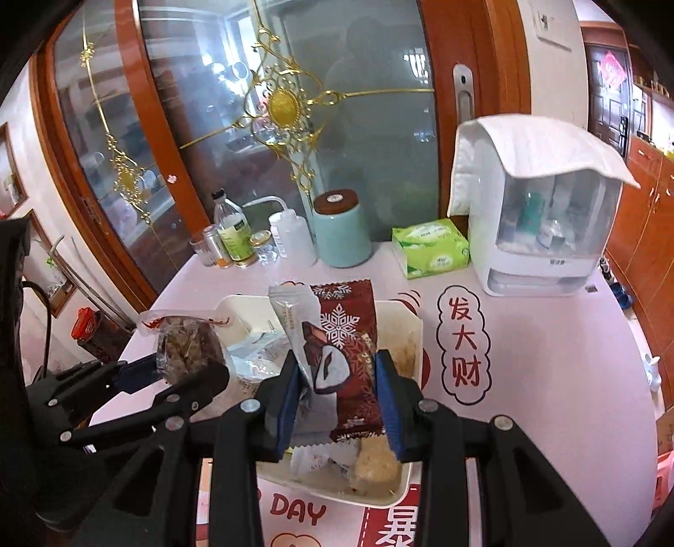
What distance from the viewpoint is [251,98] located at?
0.402 meters

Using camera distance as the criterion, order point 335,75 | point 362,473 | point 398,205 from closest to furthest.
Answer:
1. point 362,473
2. point 335,75
3. point 398,205

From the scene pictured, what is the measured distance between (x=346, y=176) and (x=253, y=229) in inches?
10.61

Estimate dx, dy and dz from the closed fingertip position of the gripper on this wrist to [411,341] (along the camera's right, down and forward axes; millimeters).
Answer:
(102, 36, 216)

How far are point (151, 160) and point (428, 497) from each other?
35.41 inches

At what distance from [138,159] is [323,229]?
0.678 metres

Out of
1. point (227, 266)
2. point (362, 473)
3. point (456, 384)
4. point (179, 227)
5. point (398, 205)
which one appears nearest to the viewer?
point (362, 473)

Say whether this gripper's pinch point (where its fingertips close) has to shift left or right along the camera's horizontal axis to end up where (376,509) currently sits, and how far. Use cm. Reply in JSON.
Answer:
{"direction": "right", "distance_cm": 4.4}

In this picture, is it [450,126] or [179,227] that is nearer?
[450,126]

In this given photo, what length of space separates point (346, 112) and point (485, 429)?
1.715 feet

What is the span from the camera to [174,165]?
51.2 cm

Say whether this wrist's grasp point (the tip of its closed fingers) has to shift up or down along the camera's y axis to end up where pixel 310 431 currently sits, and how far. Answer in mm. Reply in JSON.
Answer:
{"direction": "down", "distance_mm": 29}

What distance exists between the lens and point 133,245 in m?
0.856

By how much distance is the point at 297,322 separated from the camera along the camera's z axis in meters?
0.115

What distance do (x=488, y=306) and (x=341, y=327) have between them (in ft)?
1.235

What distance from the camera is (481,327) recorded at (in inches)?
14.45

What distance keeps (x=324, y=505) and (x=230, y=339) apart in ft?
0.993

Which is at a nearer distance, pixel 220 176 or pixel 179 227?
pixel 220 176

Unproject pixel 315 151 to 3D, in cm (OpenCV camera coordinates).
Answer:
(-4.7, -29.0, 48.3)

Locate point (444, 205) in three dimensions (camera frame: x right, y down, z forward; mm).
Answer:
(230, -182, 503)

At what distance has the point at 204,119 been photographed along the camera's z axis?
0.442 meters

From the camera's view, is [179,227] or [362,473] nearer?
[362,473]

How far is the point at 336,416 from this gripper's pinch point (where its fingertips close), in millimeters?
32

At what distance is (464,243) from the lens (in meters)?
0.430

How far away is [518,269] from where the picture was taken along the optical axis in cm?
32.4

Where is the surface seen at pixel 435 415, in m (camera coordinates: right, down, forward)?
(0.030, 0.039, 0.069)

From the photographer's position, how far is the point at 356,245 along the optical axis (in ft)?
1.634
